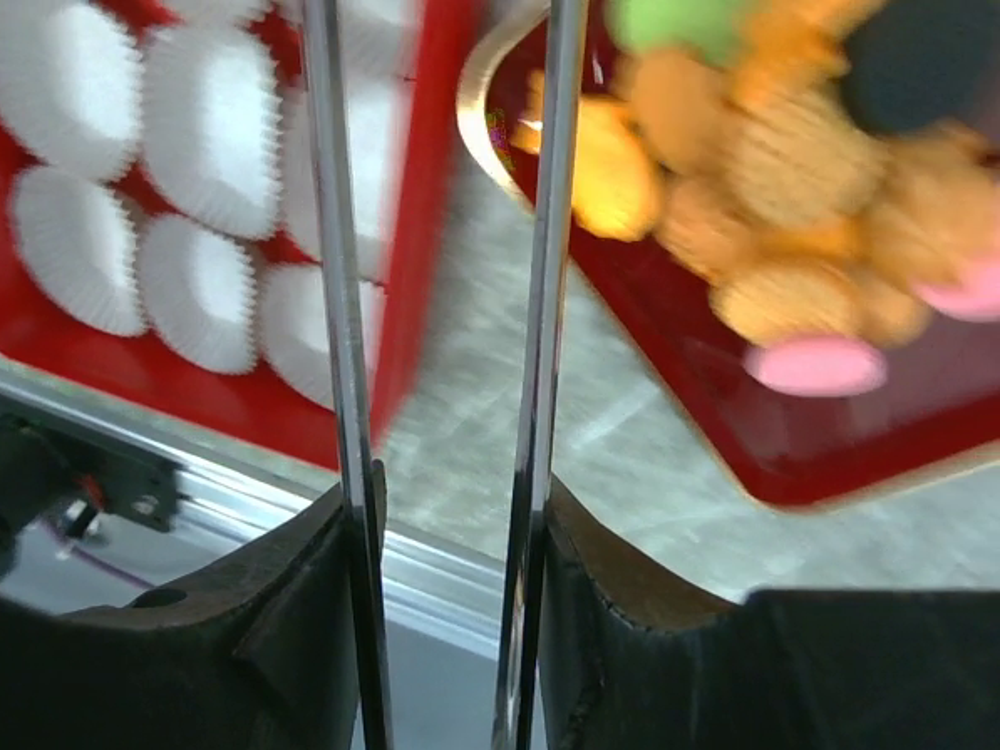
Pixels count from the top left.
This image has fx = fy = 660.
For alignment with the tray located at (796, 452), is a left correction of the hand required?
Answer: No.
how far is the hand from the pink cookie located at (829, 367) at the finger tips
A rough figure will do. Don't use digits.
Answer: One hundred seventy-six millimetres.
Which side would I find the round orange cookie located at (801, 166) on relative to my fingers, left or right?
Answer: Right.
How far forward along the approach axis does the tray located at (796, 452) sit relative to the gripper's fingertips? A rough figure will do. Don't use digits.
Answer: Ninety-three millimetres.
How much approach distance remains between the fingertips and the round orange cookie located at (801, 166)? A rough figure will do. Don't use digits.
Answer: One hundred four millimetres.
